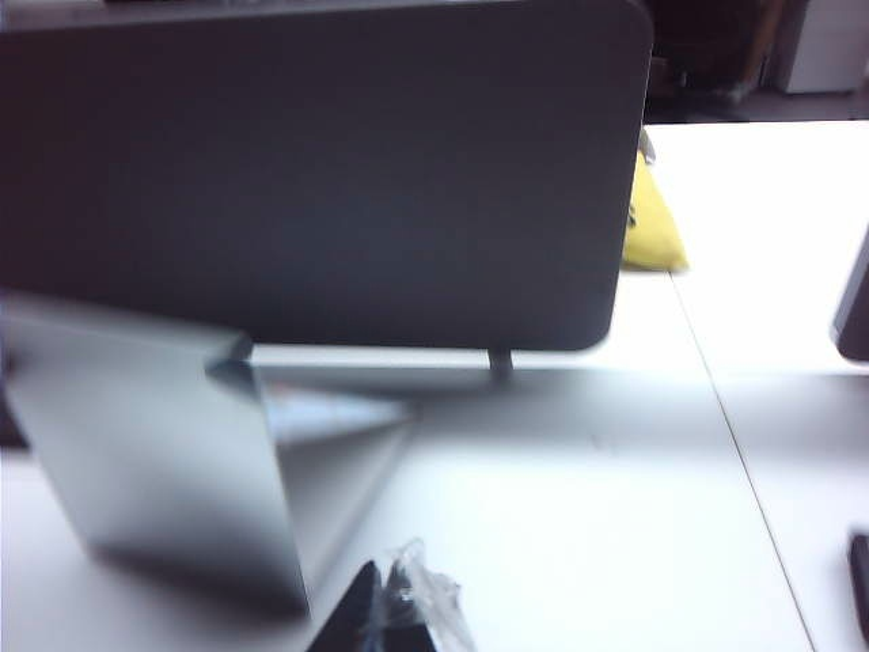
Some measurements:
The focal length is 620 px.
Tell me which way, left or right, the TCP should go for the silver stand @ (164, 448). Left.
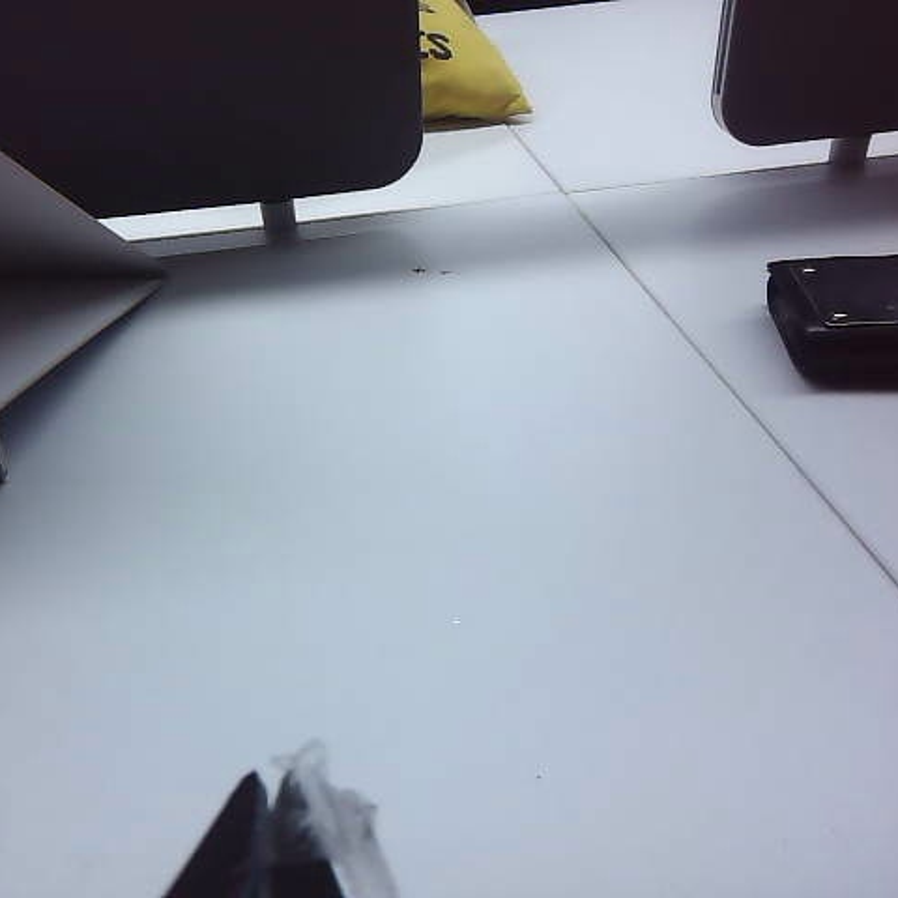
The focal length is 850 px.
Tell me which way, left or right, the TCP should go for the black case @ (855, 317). Right.
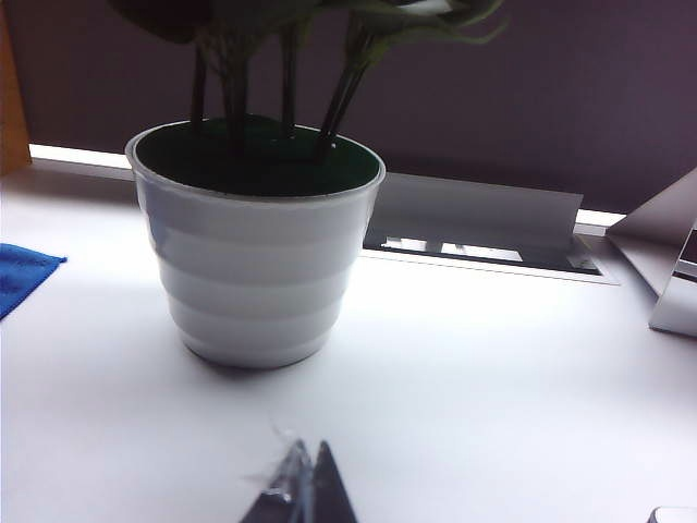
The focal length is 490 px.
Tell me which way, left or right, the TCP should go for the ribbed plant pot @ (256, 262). Left.
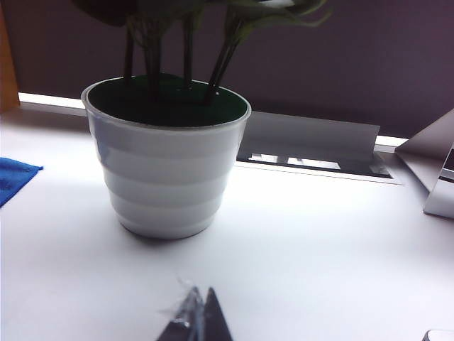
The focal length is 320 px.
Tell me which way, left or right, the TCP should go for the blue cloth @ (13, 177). Left.
